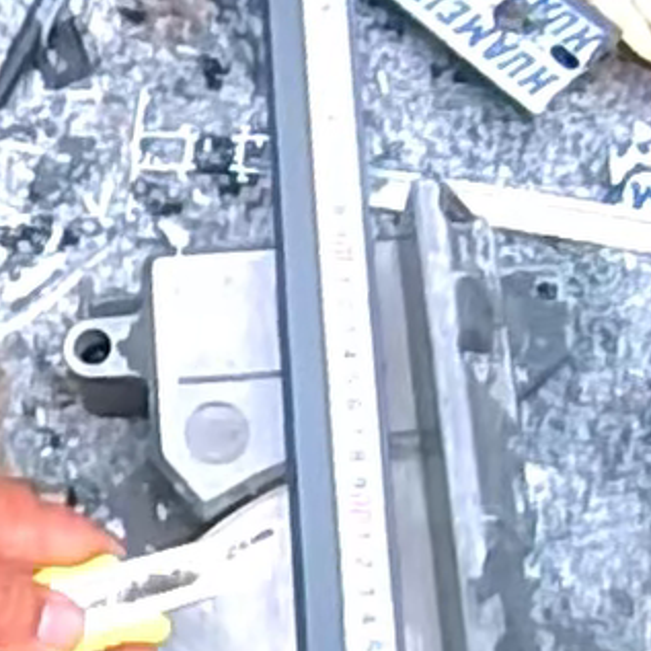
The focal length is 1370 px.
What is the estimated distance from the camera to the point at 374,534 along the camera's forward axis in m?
0.51

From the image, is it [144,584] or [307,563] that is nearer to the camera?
[144,584]

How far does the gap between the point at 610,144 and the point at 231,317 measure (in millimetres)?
229

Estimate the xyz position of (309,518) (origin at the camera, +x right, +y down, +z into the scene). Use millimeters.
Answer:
(-7, 75, 531)

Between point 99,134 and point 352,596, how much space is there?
0.28 m

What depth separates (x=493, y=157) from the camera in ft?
2.21

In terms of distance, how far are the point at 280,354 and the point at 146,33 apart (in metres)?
0.22

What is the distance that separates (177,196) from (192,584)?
0.839 ft

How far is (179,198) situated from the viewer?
657 millimetres

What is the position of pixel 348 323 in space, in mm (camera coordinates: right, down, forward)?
(9, -1, 533)

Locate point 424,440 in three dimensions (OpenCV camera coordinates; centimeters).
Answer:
(3.9, 4.5, 54.5)

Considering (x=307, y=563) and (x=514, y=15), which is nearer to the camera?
(x=307, y=563)

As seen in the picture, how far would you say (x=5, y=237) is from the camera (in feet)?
2.14

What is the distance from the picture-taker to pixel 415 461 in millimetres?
545

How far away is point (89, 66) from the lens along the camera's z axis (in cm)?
68.0

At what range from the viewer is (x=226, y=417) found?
0.55 m

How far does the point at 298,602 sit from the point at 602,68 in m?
0.32

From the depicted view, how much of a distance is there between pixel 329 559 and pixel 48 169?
0.25 metres

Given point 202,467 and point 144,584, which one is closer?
point 144,584

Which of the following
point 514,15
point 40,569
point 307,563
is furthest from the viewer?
point 514,15

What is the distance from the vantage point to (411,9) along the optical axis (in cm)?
68.2

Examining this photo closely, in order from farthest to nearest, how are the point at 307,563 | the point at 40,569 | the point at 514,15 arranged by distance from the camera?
the point at 514,15
the point at 307,563
the point at 40,569

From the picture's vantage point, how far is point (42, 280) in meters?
0.65
